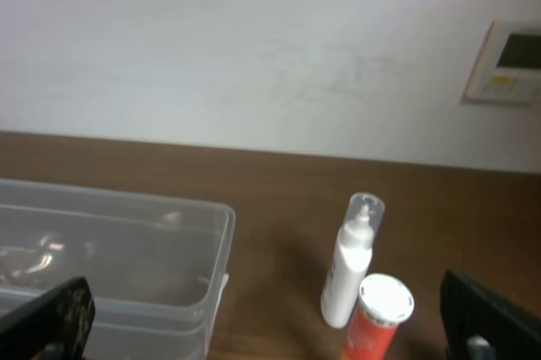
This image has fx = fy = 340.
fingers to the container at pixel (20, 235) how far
407 millimetres
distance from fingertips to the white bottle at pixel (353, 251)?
225 millimetres
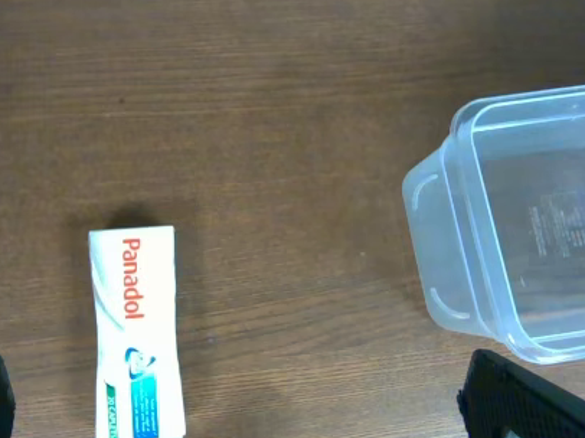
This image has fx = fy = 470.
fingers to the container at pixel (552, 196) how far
334 millimetres
